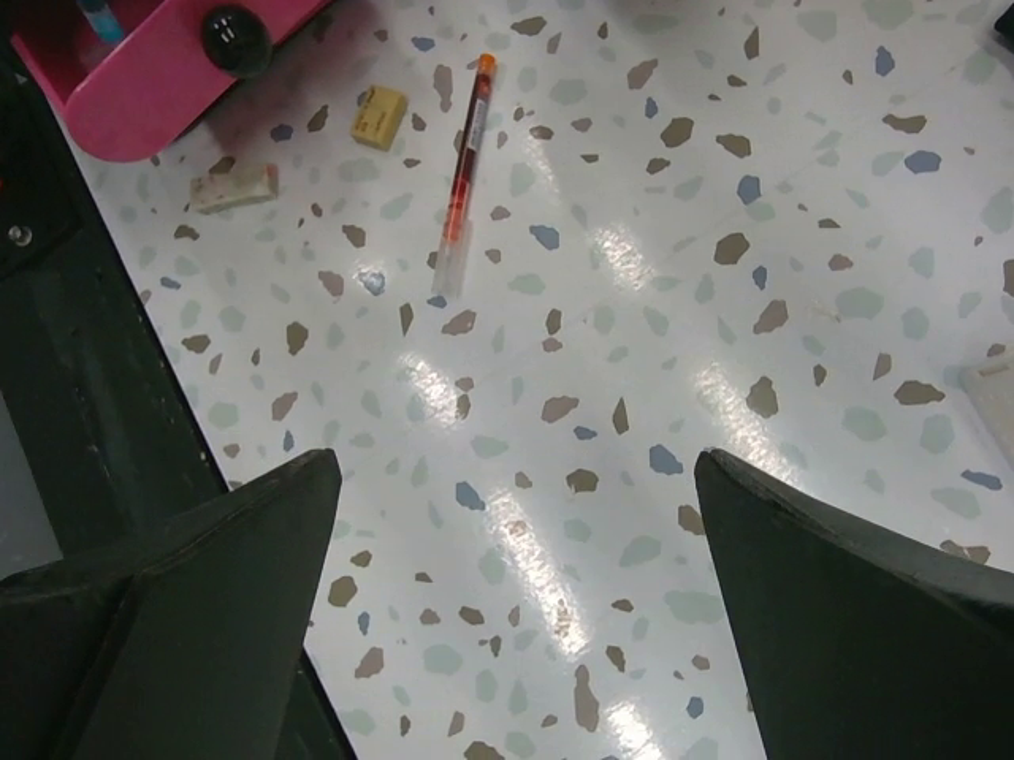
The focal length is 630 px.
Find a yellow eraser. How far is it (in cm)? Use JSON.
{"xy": [377, 119], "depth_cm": 35.9}
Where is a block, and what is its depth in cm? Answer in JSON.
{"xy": [244, 186], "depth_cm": 37.4}
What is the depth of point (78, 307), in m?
0.40
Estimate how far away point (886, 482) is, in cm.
28.7
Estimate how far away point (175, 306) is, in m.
0.39
